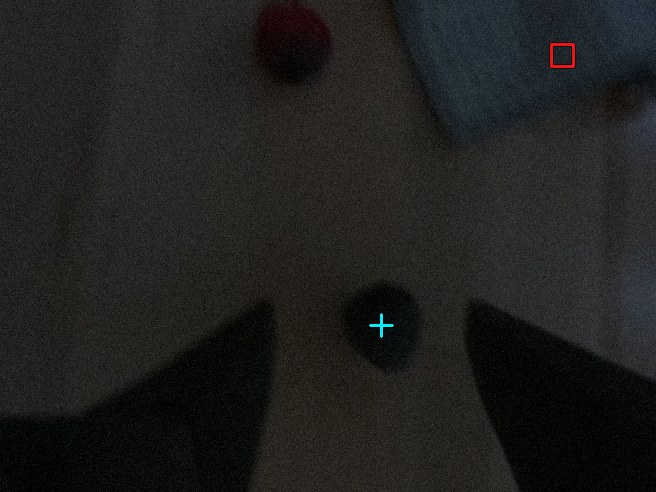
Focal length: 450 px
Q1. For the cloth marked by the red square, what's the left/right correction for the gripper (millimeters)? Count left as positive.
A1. -74

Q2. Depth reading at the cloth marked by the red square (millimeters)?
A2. 168

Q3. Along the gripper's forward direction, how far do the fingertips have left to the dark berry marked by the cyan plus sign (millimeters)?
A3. 22

